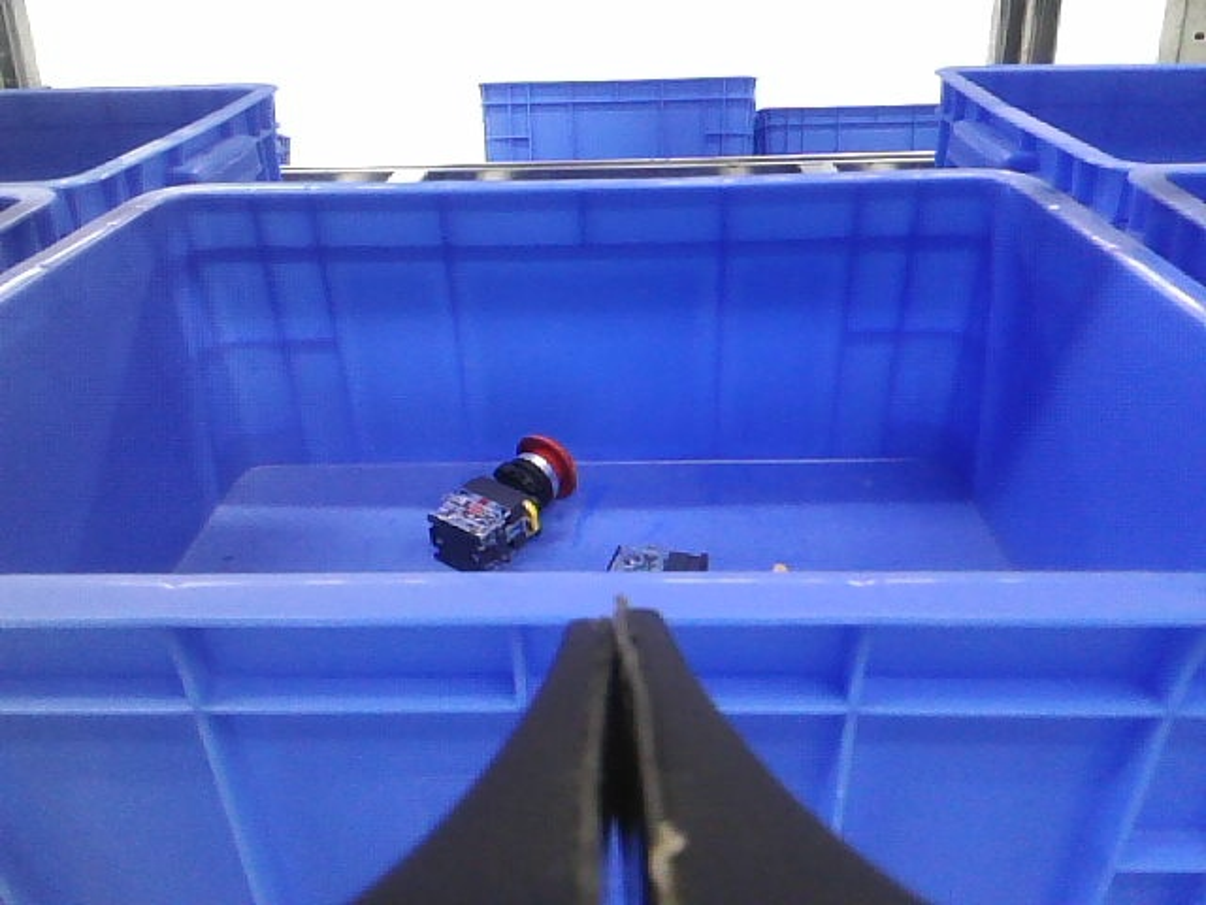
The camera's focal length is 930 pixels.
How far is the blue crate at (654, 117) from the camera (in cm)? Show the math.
Physical size ≈ 42.0 cm
Opposite edges: (486, 123), (753, 116)
Apparent size = sqrt((753 - 486)^2 + (123 - 116)^2) = 267 px
Depth = focal length * physical size / apparent size = 930 * 42.0 / 267 = 146.3 cm
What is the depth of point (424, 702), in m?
0.20
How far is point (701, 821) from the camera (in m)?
0.07
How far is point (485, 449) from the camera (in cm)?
52.5
